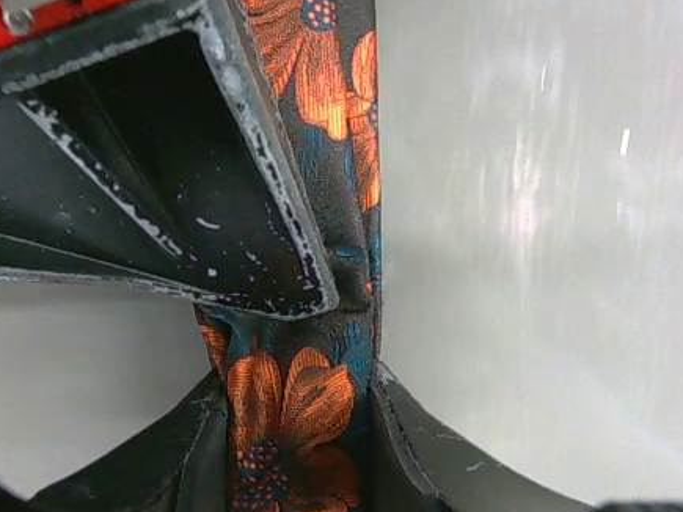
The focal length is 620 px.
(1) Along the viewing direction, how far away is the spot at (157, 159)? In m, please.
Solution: 0.091 m
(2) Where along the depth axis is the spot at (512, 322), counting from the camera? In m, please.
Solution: 0.148 m
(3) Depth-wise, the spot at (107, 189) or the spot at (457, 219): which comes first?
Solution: the spot at (107, 189)
